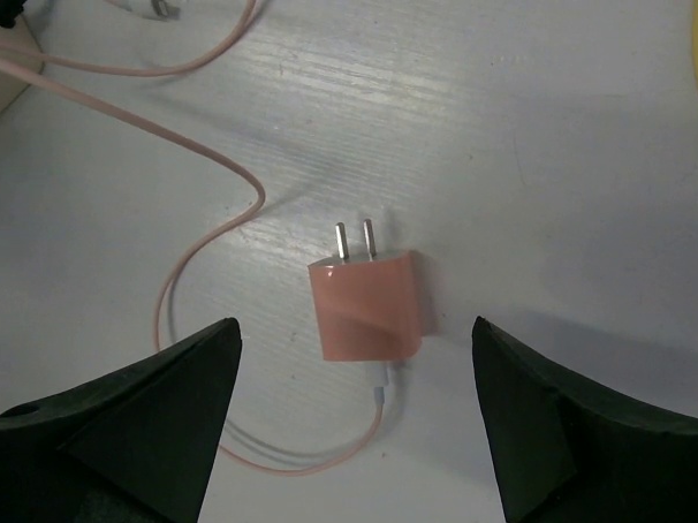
Compute the lateral displacement of the plug at (x=366, y=305) from the center of the fingertips. Answer: Right by 0.4 cm
If we only count the gripper's forward direction, how far is the plug at (x=366, y=305) from the fingertips? Answer: 2.5 cm
